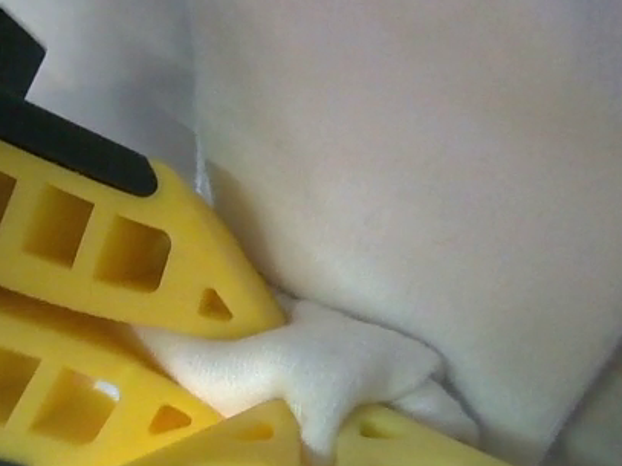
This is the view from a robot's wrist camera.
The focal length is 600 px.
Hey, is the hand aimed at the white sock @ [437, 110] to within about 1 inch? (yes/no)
no

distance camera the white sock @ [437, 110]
3.5 inches

